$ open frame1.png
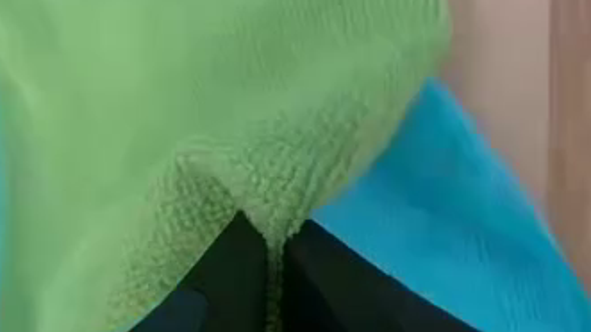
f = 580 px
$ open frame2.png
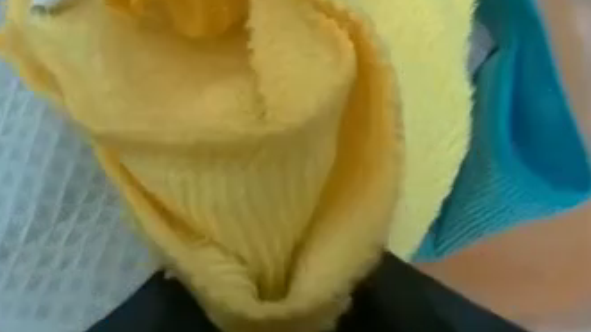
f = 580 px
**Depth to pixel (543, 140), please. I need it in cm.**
approx. 21.3 cm

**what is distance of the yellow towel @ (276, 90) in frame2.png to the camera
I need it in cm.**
approx. 8.0 cm

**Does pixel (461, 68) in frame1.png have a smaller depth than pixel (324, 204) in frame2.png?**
no

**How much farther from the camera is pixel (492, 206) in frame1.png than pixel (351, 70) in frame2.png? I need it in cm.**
9.6 cm

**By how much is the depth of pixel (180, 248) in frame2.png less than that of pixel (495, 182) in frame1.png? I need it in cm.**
9.8 cm

